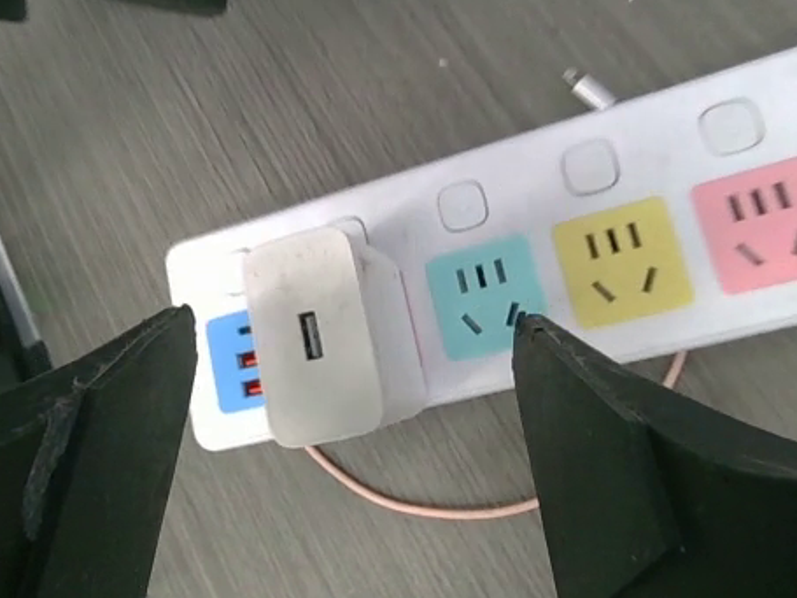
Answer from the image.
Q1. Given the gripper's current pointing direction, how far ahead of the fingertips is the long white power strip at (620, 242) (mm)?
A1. About 53mm.

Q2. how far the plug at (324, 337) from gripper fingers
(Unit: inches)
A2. About 1.0in.

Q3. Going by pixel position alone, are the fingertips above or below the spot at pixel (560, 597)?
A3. Above.

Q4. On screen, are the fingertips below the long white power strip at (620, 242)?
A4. Yes.

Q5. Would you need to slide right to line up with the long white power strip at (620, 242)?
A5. Yes.

